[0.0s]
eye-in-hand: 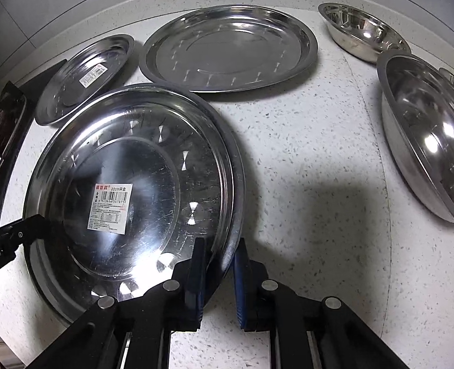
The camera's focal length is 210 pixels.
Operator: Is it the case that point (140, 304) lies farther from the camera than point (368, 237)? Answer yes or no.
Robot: No.
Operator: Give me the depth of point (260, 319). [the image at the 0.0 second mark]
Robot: About 64 millimetres.
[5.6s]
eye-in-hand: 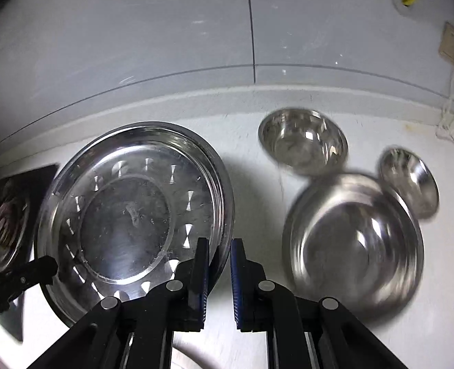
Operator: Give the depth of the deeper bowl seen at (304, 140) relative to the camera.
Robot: About 297 millimetres.
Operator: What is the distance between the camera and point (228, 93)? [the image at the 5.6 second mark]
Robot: About 335 millimetres.
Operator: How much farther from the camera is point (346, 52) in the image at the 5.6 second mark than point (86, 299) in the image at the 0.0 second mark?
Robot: 151 millimetres.
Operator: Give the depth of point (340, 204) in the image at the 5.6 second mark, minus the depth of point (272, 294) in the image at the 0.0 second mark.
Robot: 150 millimetres.
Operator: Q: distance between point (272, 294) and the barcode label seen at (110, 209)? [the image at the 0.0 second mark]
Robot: About 130 millimetres.
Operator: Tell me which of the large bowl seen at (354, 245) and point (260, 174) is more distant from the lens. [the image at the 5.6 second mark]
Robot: Point (260, 174).
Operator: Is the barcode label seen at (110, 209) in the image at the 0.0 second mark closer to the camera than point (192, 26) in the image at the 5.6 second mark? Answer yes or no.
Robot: Yes.
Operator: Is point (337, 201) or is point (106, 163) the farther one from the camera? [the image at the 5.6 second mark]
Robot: Point (337, 201).
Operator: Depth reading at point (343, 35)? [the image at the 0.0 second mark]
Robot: About 166 millimetres.
